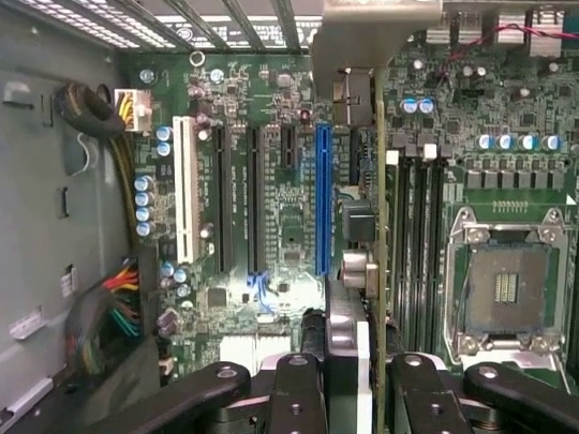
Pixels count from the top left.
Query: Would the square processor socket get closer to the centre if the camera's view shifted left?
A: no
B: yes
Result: A
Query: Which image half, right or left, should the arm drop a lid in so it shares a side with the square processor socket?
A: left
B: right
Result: B
